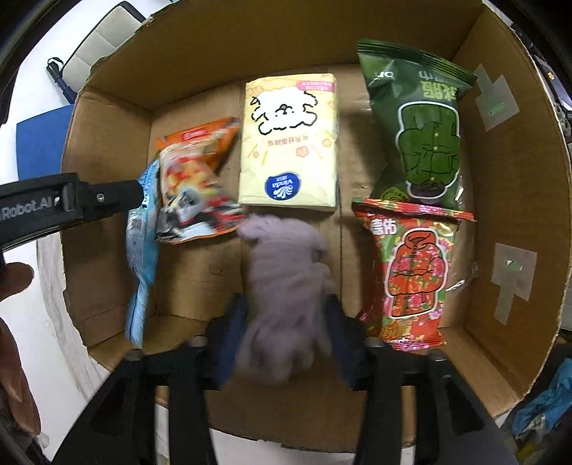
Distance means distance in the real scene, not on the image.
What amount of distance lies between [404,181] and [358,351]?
0.10 metres

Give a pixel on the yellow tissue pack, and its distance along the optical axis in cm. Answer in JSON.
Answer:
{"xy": [290, 143], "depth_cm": 11.3}

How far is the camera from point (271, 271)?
0.14 metres

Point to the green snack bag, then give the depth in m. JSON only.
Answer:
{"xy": [418, 122], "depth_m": 0.090}

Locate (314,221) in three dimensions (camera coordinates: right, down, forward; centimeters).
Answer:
(2.3, -1.7, 15.6)

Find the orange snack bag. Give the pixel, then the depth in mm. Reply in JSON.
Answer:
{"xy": [195, 182], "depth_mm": 143}

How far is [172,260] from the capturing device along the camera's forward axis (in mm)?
199

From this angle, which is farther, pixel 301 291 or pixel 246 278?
pixel 246 278

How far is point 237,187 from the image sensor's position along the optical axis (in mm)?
165

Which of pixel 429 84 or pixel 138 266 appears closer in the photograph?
pixel 429 84

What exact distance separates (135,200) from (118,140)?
0.361 ft

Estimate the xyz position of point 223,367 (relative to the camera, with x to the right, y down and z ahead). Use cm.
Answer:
(-2.2, 4.7, 7.4)

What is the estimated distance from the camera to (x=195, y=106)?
0.535 ft

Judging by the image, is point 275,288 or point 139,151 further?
point 139,151

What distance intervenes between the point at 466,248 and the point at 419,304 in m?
0.07

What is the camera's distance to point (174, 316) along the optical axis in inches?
8.17

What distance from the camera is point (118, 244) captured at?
162 millimetres

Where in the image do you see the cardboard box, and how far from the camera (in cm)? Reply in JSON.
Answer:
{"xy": [118, 222], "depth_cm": 16.2}

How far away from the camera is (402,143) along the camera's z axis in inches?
4.02

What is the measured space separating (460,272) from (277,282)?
0.493ft

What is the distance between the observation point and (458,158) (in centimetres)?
9.2

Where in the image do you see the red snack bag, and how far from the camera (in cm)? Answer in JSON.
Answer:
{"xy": [411, 272], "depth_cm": 12.3}
